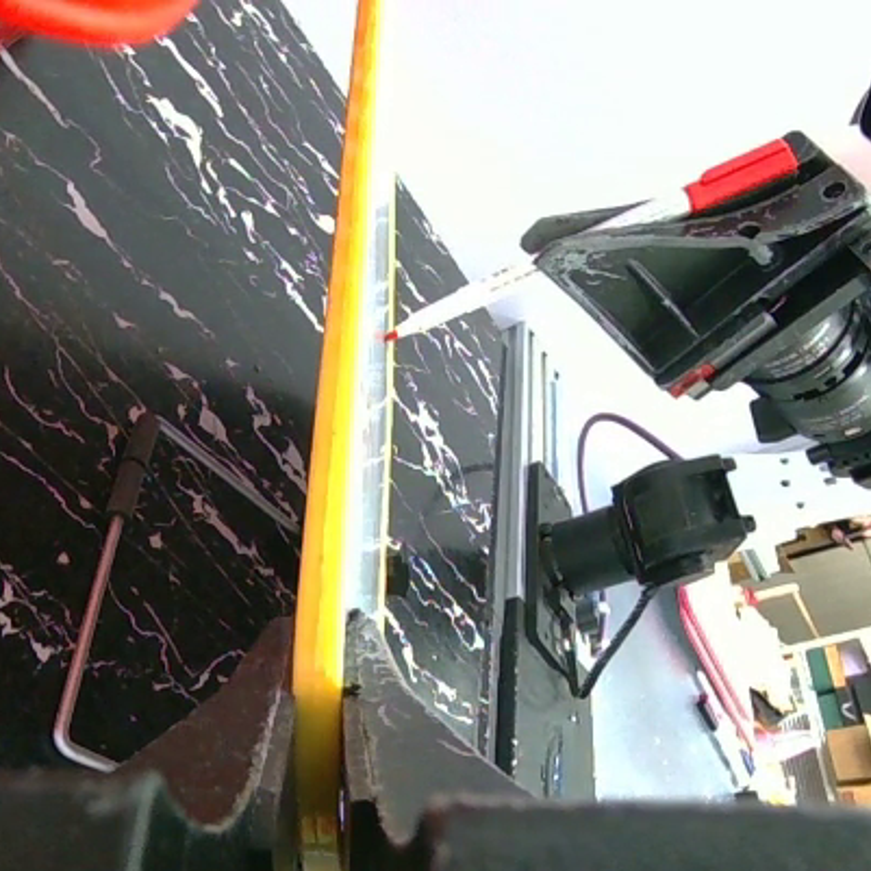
How far are the pincers' tips from the marker near 726,183 (cm)? 27
